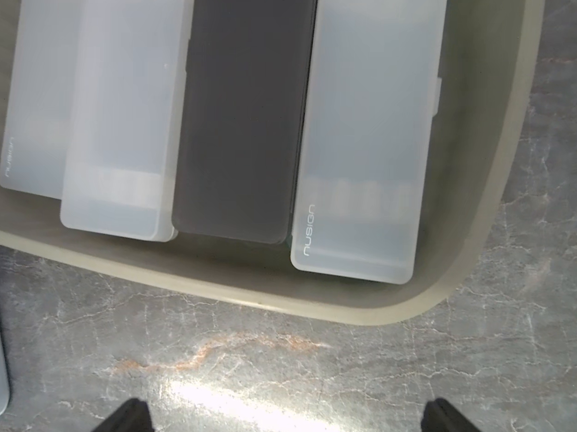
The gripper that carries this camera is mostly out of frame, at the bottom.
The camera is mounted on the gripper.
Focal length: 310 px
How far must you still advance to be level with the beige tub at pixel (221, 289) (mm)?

~77 millimetres

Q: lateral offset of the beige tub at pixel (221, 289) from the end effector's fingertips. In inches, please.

left: 1.3 inches

